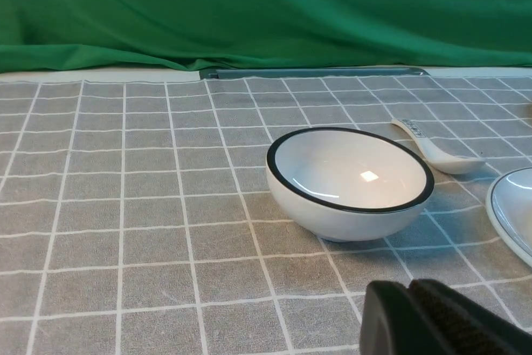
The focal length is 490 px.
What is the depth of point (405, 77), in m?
0.615
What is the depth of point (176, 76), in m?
0.585
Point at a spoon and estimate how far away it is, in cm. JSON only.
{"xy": [452, 164], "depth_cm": 42.0}
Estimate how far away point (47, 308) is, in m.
0.286
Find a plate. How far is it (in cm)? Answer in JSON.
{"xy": [524, 223], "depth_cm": 36.3}
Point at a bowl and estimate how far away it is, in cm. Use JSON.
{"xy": [352, 183], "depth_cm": 36.5}
